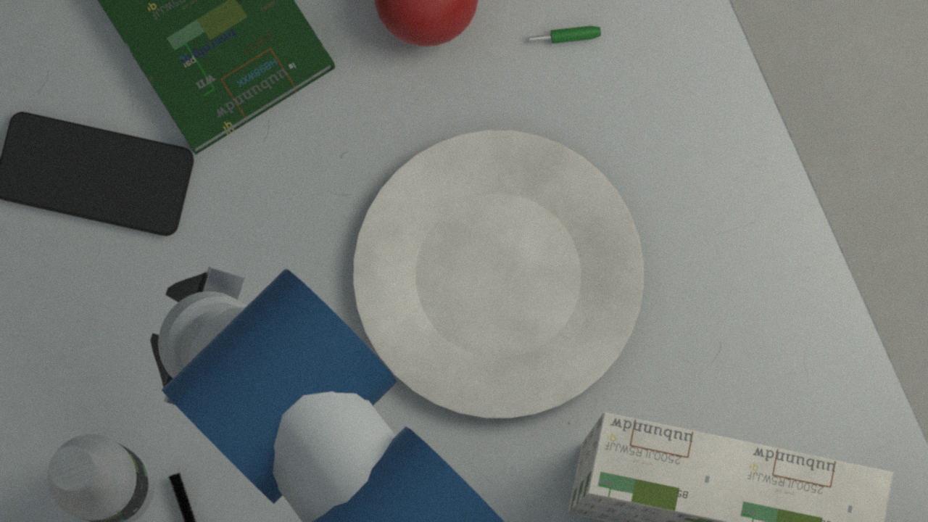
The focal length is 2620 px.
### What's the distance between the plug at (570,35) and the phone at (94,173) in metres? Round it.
0.4 m.

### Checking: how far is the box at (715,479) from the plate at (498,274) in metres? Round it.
0.4 m.

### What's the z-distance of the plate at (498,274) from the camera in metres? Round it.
2.0 m.

